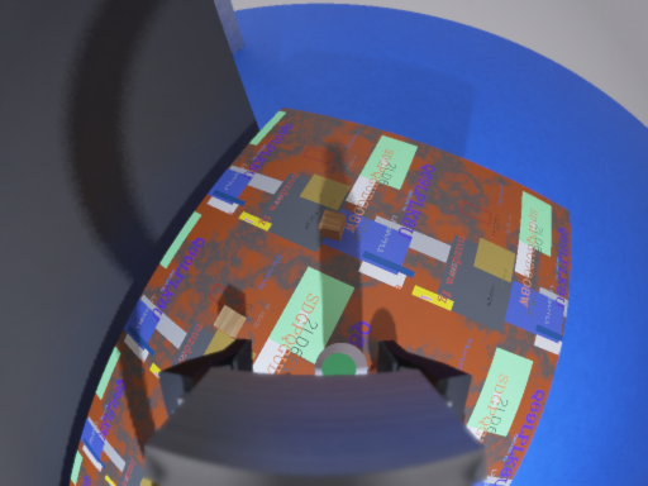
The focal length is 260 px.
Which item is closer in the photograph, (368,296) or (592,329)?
(368,296)

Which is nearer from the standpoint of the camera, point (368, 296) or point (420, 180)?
point (368, 296)

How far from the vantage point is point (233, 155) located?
0.690 metres

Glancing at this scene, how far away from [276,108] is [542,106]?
235.5 cm

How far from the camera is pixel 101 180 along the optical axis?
360 mm

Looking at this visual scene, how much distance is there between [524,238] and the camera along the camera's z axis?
38.3cm

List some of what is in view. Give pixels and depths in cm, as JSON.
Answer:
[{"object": "bottle", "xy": [341, 361], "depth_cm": 21.1}, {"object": "block", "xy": [229, 320], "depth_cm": 36.1}]

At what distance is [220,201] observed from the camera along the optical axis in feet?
1.583

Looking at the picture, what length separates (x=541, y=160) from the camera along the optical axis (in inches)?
51.40

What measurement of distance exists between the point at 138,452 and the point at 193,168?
634 mm

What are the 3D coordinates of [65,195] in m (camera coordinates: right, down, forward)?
(-0.455, -0.083, 0.295)

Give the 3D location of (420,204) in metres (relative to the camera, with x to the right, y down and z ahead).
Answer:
(0.169, -0.067, 0.434)

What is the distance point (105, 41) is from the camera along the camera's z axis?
0.233 m

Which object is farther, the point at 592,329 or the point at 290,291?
the point at 592,329

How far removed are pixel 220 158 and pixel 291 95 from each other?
1.429m

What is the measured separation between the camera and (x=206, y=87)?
1.626ft

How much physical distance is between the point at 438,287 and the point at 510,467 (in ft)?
1.098

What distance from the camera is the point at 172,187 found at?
1.771 ft
